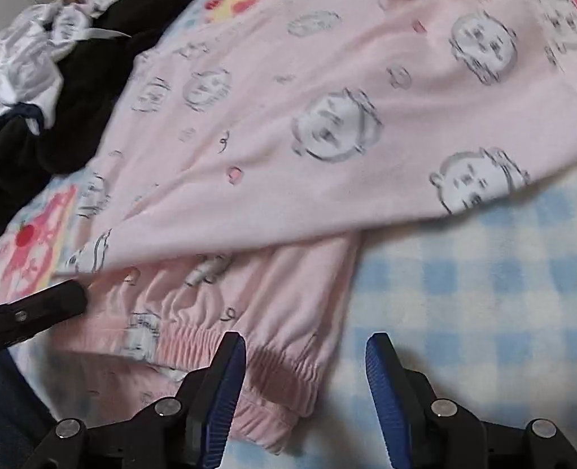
(1) How far is pixel 339,452 located from pixel 444,230, in cm?
Solution: roughly 10.0 centimeters
(2) Along the viewing direction, how far away is pixel 339,452, in cm?
Solution: It's roughly 11.6 centimeters from the lens.
(3) Which lies at a shorter distance from the camera: pixel 259,420 or pixel 138,173?
Solution: The nearer one is pixel 259,420.
(4) Please tell me the depth of pixel 416,264 as seen from the camera. (Unit: cm)
Solution: Roughly 13.2 centimeters.
(5) Depth of pixel 444,230 from the viewer, in cm?
Solution: I'd say 13.3 centimeters.
